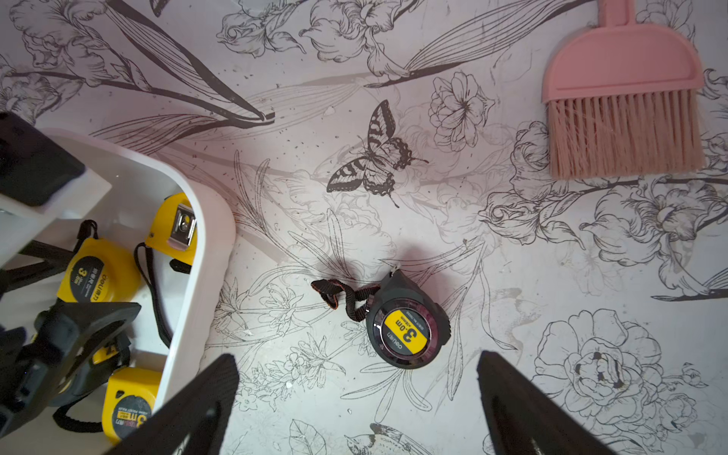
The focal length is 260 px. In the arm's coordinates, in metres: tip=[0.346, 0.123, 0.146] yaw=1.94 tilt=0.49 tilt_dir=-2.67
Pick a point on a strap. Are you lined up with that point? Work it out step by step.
Strap: pixel (327, 288)
Where the gripper would land: (367, 288)
Gap right in the picture: about -0.032 m
Gap up in the picture: about 0.004 m
Picture right, in the arm's axes = (cos(yaw), sin(yaw)) = (cos(1.94), sin(1.94)) = (-0.361, 0.933)
Picture up, in the arm's axes = (-sin(yaw), cos(yaw)) = (-0.933, -0.361)
Move = gap right * picture right + gap up * picture up = -0.032 * (-0.361, 0.933) + 0.004 * (-0.933, -0.361) = (0.008, -0.031) m
New position = tip + move = (0.346, 0.123) + (0.008, -0.031) = (0.354, 0.092) m
Length of the move = sqrt(0.008^2 + (-0.031)^2) = 0.032 m
Lined up (within 0.02 m)? 0.032 >= 0.02, so no
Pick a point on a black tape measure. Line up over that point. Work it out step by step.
Black tape measure: pixel (408, 323)
Where the gripper would land: (367, 288)
Gap right in the picture: about 0.032 m
Gap up in the picture: about -0.018 m
Picture right, in the arm's axes = (cos(yaw), sin(yaw)) = (cos(1.94), sin(1.94)) = (-0.361, 0.933)
Picture up, in the arm's axes = (-sin(yaw), cos(yaw)) = (-0.933, -0.361)
Move = gap right * picture right + gap up * picture up = 0.032 * (-0.361, 0.933) + (-0.018) * (-0.933, -0.361) = (0.005, 0.036) m
New position = tip + move = (0.346, 0.123) + (0.005, 0.036) = (0.351, 0.159) m
Length of the move = sqrt(0.005^2 + 0.036^2) = 0.036 m
Lined up already (within 0.02 m)? 0.036 >= 0.02, so no
